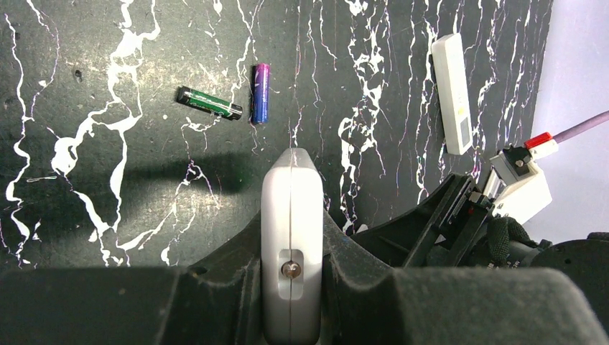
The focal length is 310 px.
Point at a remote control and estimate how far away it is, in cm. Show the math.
Position in the image: (452, 93)
Opposite edges: (445, 36), (459, 154)
Apparent size = sqrt((459 - 445)^2 + (154 - 36)^2) = 119 px
Physical size ≈ 15.0 cm
Distance = focal length * physical size / apparent size = 310 * 15.0 / 119 = 39.1 cm
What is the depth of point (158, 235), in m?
0.206
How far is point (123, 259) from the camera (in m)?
0.195
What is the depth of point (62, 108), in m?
0.164
